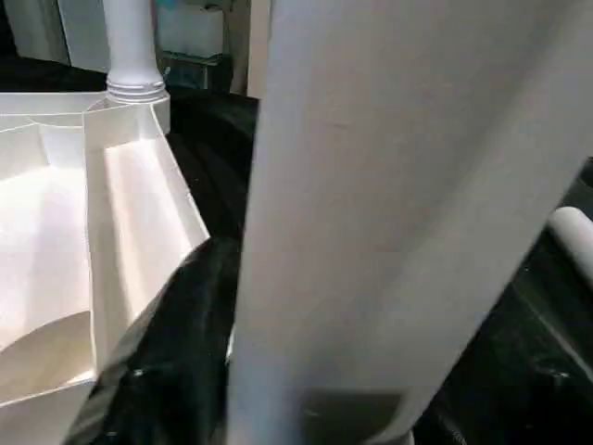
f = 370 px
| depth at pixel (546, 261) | 21.8 centimeters |
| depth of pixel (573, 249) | 22.3 centimeters |
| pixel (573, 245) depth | 22.4 centimeters |
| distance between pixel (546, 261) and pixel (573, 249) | 2.2 centimeters |
